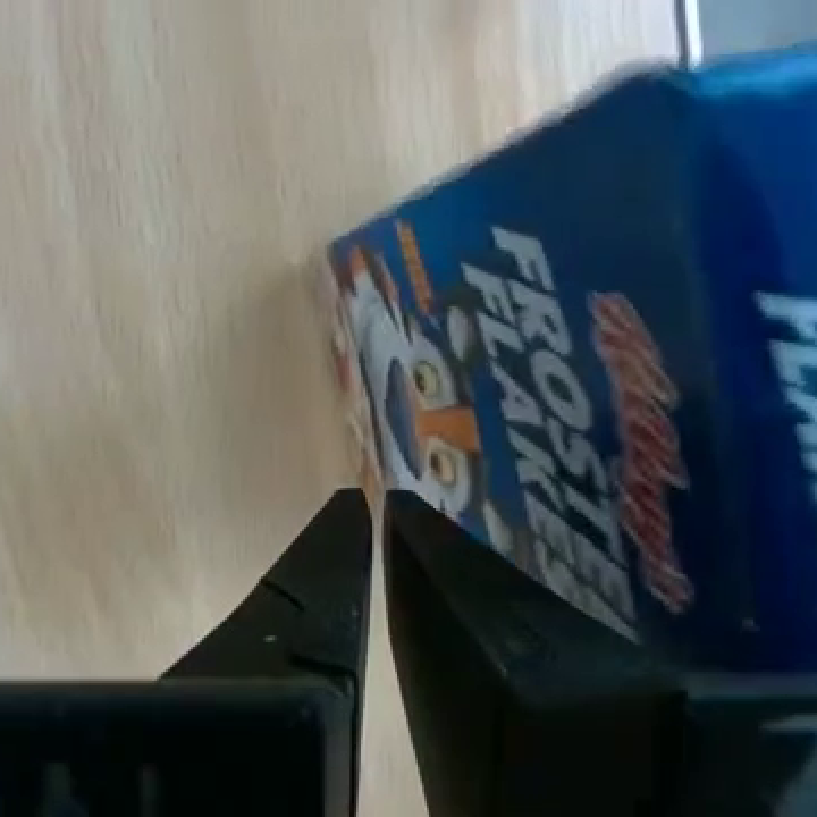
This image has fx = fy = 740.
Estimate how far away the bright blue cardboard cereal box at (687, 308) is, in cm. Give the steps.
Physical span ≈ 5.4 cm
Edges: (687, 73), (687, 659)
Span in the image = 659 − 73 = 586 px
Depth = focal length × physical span ÷ span in the image = 740 × 5.4 ÷ 586 = 6.8 cm
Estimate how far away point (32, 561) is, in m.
0.17
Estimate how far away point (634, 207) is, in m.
0.07
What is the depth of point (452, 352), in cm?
11.0
